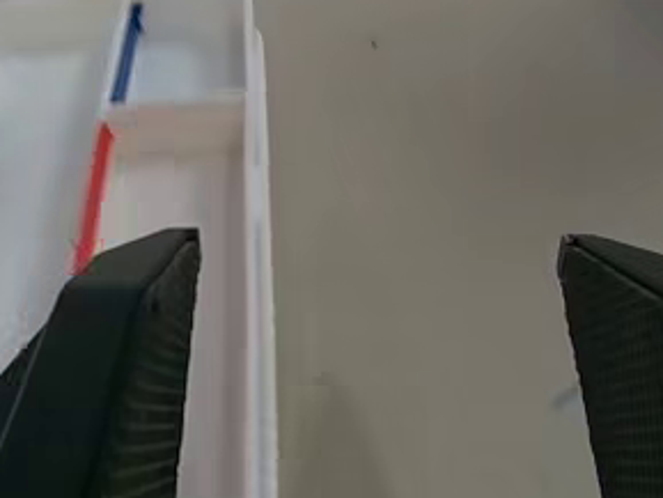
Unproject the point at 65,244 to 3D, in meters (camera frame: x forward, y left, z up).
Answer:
(0.218, 0.064, 0.001)

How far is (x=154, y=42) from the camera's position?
0.265 meters

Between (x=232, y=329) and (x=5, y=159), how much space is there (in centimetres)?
9.1

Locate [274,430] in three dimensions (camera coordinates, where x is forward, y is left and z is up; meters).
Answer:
(0.176, 0.011, -0.035)

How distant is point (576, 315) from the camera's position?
0.330 ft

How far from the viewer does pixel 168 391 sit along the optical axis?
0.082 metres

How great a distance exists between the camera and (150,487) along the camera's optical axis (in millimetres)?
75

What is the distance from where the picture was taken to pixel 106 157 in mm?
225

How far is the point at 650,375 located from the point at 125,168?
0.174 meters

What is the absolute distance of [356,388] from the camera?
18.6 centimetres

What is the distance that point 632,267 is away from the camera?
87mm

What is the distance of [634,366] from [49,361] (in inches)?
1.99

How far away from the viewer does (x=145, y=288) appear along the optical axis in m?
0.078

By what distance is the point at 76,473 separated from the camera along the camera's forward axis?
62 mm

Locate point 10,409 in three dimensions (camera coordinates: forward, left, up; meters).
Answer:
(0.069, 0.024, -0.012)

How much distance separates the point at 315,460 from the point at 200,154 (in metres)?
0.090

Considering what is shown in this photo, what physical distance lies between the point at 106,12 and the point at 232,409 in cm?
14.2
